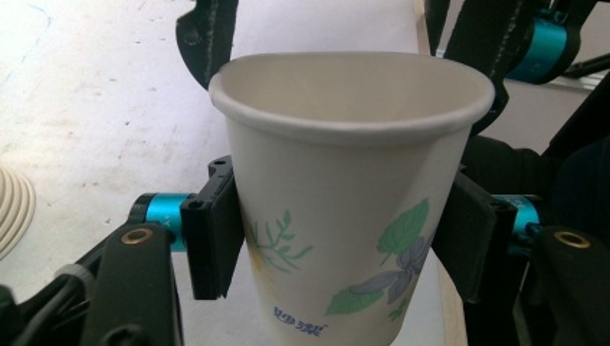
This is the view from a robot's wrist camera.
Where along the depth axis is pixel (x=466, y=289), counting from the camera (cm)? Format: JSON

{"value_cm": 7.9}

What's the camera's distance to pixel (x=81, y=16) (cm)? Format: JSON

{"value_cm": 26.2}

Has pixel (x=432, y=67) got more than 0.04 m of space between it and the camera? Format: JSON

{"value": true}

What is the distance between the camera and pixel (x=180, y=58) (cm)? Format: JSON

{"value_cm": 24.0}

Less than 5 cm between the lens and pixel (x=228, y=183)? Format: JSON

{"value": false}

